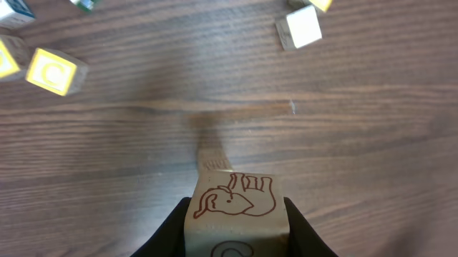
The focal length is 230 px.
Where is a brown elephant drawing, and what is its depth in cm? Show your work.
Pixel: (245, 198)
Endpoints: (201, 196), (272, 193)
Apparent size = sqrt((272 - 201)^2 + (196 - 193)^2) = 71 px
Physical size ≈ 2.5 cm
Depth = focal length * physical size / apparent size = 230 * 2.5 / 71 = 8.1 cm
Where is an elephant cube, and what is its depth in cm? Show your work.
Pixel: (236, 220)
Endpoints: (187, 214), (286, 214)
Apparent size = 286 - 187 = 99 px
Physical size ≈ 3.2 cm
Depth = focal length * physical size / apparent size = 230 * 3.2 / 99 = 7.4 cm
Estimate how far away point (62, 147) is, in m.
0.234
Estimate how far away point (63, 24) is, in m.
0.208
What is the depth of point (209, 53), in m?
0.238
